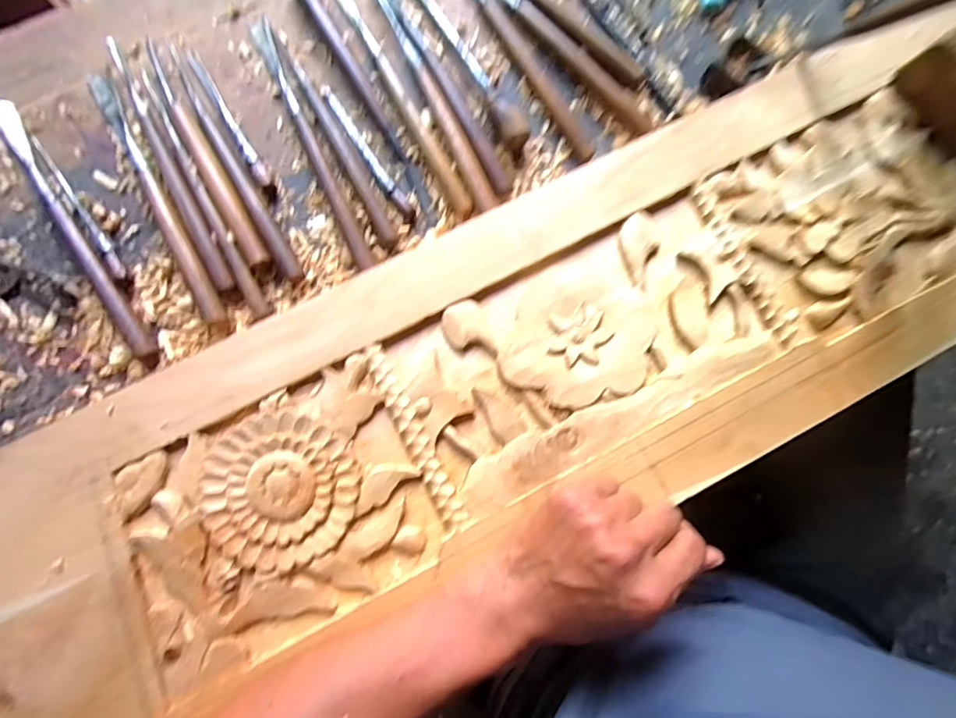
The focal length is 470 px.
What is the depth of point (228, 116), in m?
0.408
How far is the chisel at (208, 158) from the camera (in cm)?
40.7
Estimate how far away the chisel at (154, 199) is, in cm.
40.3
